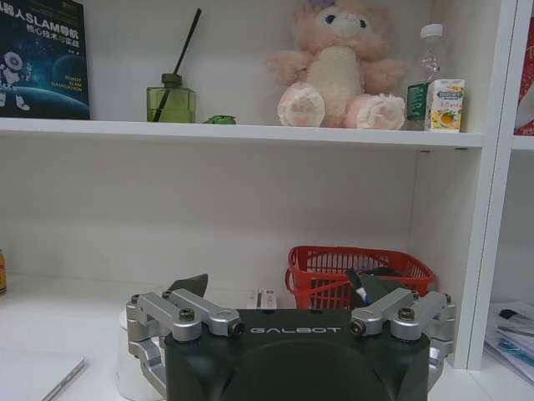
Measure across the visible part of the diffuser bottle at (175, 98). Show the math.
True size ≈ 9.7 cm
Opposite edges: (147, 98), (195, 98)
Size in the image = 195 - 147 = 48 px
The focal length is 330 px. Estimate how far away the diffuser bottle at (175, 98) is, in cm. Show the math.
Distance = focal length * true size / size in the image = 330 * 9.7 / 48 = 66.7 cm
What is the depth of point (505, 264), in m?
0.702
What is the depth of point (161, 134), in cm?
47.9
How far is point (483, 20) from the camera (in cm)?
46.0
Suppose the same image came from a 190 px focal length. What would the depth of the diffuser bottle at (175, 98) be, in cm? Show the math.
Distance = focal length * true size / size in the image = 190 * 9.7 / 48 = 38.4 cm
